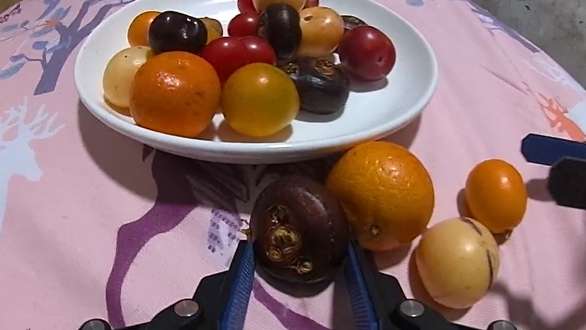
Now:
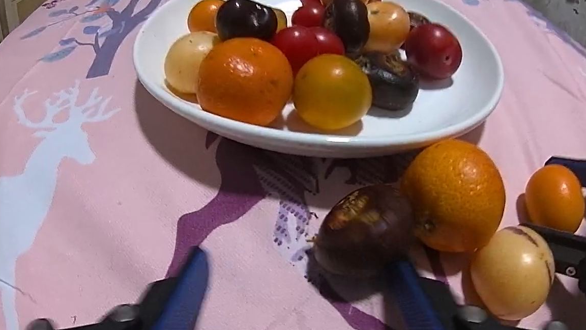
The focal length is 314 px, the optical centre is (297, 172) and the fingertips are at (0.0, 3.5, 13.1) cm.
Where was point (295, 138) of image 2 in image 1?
[222, 148]
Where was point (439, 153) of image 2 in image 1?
[363, 154]
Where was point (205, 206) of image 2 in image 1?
[143, 217]
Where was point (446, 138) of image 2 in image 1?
[373, 138]
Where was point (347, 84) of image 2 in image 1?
[271, 92]
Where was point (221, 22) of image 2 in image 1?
[152, 37]
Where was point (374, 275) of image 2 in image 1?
[308, 277]
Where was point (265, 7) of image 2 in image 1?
[196, 19]
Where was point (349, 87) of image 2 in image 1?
[273, 94]
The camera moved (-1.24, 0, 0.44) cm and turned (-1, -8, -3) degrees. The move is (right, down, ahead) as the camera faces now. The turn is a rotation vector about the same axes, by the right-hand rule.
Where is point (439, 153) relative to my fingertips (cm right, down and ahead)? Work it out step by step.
Match in image 1: (363, 154)
Lens distortion: too large to triangulate
Estimated depth ≈ 11.4 cm
Right of the camera ≈ 5.5 cm
Down from the camera ≈ -0.8 cm
Offset = (right, down, depth) - fingertips = (5.5, -0.8, 11.4) - (0.0, 3.5, 13.1) = (5.5, -4.3, -1.7) cm
Between the fingers? no
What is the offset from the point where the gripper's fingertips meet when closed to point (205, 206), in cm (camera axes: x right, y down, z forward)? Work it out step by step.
Match in image 1: (143, 217)
Lens distortion: too large to triangulate
Estimated depth ≈ 14.0 cm
Right of the camera ≈ -4.3 cm
Down from the camera ≈ 1.6 cm
Offset = (right, down, depth) - fingertips = (-4.3, 1.6, 14.0) - (0.0, 3.5, 13.1) = (-4.3, -1.9, 0.9) cm
Between the fingers? maybe
